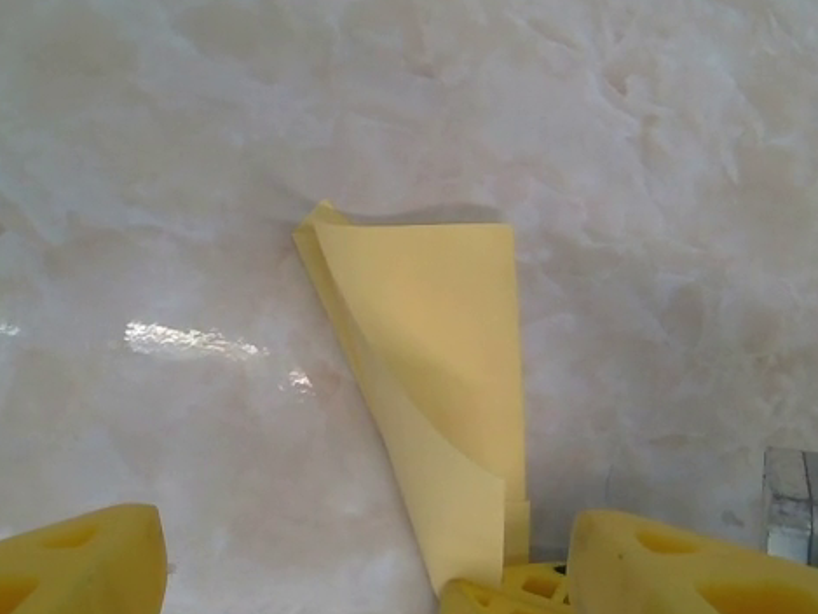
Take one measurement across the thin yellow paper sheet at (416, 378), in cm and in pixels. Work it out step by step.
Physical span ≈ 12.2 cm
Opposite edges: (402, 225), (436, 589)
Apparent span = √((436 - 402)² + (589 - 225)²) = 366 px
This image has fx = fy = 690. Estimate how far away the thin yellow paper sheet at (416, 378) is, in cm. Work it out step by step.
Depth = focal length · physical span / apparent span = 690 · 12.2 / 366 = 23.0 cm
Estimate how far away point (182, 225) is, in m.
0.203
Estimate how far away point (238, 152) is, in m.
0.210
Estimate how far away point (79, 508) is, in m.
0.191
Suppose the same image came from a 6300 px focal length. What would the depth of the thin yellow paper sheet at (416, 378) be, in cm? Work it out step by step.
Depth = focal length · physical span / apparent span = 6300 · 12.2 / 366 = 210.0 cm
